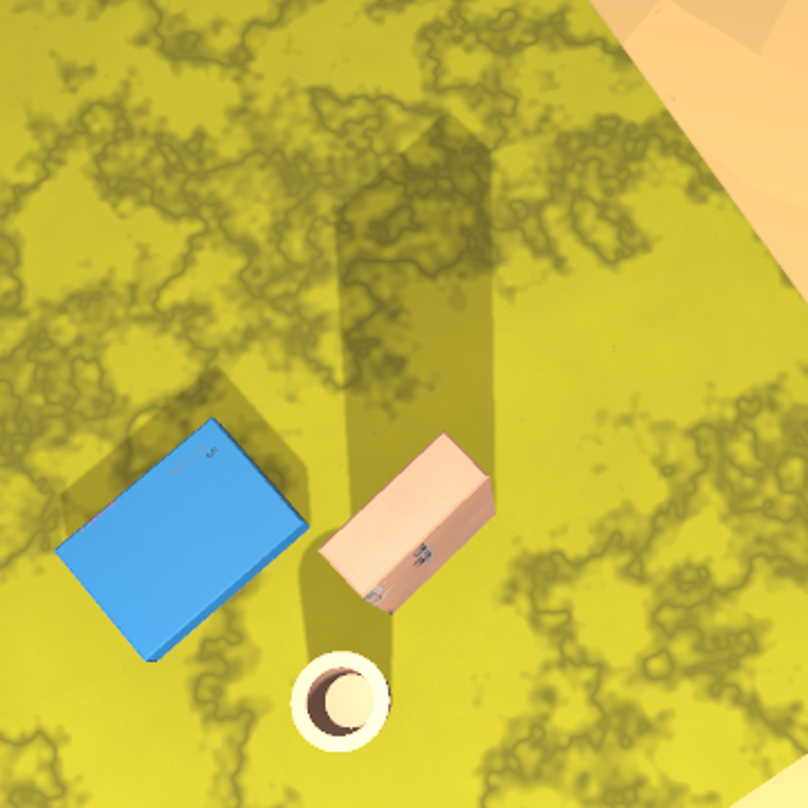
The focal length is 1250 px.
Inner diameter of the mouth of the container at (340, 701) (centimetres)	2.2 cm
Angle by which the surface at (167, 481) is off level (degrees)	0 deg
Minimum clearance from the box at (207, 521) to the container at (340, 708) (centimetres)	4.1 cm
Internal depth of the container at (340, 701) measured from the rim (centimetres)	2.6 cm
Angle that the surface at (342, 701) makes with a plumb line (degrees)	90 deg
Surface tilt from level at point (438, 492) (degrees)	0 deg
